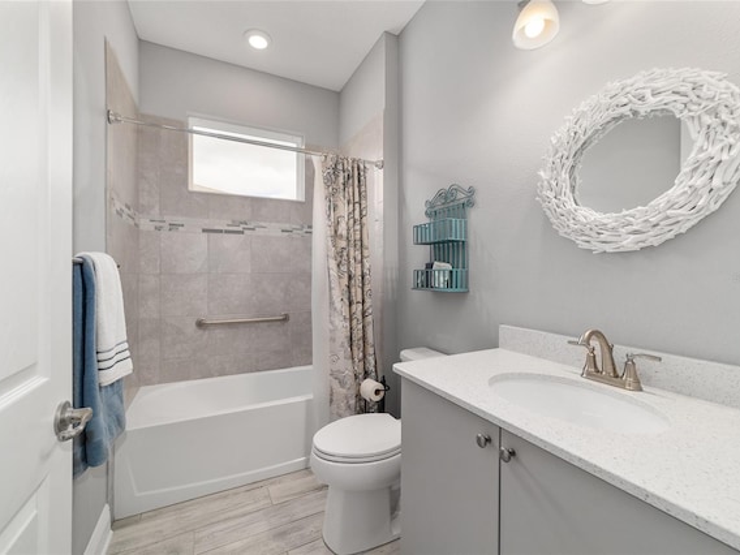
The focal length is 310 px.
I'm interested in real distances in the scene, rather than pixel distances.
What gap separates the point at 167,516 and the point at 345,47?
3111 millimetres

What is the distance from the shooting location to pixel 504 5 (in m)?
1.43

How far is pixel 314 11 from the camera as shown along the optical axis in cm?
195

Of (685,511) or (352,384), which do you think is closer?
(685,511)

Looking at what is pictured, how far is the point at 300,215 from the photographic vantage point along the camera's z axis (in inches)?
110

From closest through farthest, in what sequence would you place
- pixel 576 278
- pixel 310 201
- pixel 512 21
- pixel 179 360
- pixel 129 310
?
pixel 576 278 → pixel 512 21 → pixel 129 310 → pixel 179 360 → pixel 310 201

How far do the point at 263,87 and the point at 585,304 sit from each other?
2.79 m

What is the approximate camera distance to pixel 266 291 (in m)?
2.65

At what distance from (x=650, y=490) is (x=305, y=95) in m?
3.17

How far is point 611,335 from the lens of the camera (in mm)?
1067

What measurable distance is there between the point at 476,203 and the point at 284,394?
2092 millimetres

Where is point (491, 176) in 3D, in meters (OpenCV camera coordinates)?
(0.57, -0.48, 1.49)

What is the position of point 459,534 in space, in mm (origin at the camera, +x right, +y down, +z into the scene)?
(253, 733, 897)

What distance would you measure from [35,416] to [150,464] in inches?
53.3

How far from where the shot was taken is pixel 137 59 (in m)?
2.18

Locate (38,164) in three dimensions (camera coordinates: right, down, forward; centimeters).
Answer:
(-64, -22, 59)

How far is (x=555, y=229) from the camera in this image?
1.22 metres

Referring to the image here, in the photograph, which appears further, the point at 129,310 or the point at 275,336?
the point at 275,336

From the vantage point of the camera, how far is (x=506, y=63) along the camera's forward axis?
1424 mm

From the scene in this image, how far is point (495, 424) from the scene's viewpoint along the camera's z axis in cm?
79

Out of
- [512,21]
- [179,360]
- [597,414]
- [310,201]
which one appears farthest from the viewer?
[310,201]

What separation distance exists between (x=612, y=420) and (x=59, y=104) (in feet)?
5.40

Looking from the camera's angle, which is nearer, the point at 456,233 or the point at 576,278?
the point at 576,278
